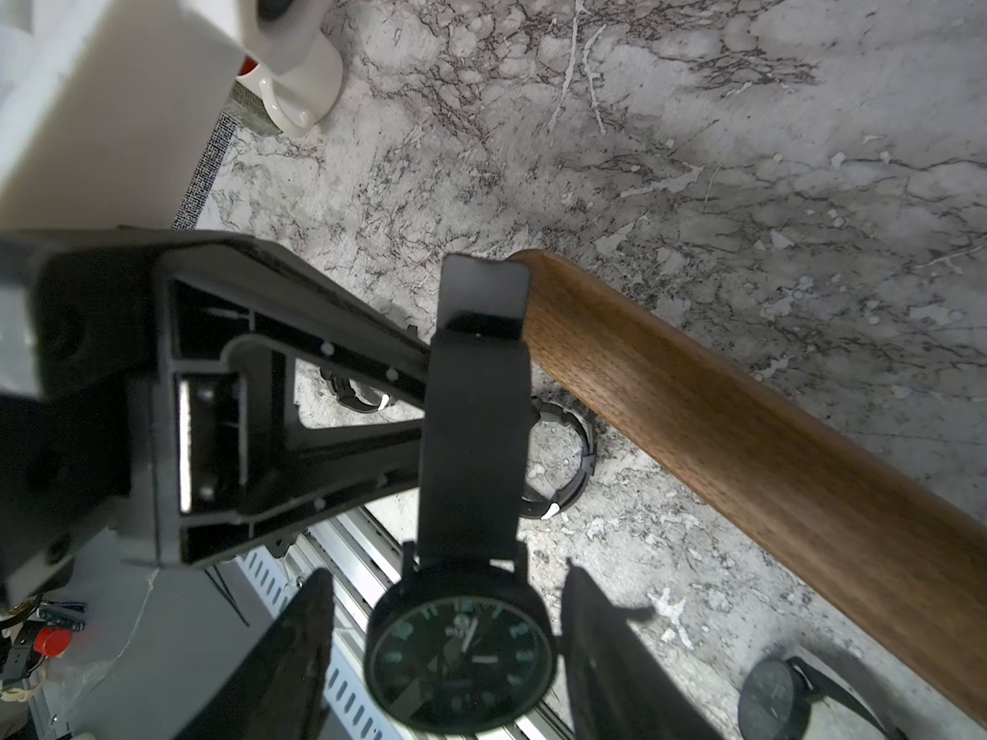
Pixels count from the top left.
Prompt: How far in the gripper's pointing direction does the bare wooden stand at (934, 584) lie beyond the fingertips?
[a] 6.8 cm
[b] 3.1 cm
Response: b

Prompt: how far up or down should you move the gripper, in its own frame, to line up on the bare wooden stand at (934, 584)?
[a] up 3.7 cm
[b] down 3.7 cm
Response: b

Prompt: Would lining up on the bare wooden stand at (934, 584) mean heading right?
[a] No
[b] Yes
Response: b

